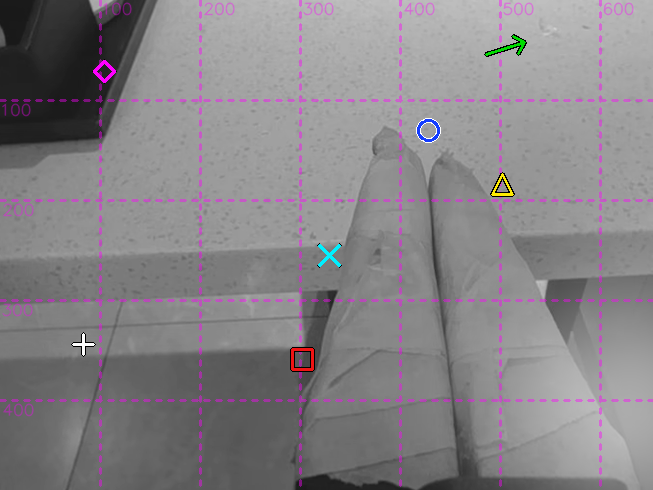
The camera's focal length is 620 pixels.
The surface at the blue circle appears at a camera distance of 14.6 in.
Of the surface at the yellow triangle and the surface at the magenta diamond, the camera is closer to the surface at the yellow triangle.
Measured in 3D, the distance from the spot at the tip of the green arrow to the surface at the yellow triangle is 6.1 in.
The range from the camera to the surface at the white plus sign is 51.9 in.
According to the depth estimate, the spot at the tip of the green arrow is 17.0 in from the camera.
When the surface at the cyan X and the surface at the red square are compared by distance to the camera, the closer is the surface at the cyan X.
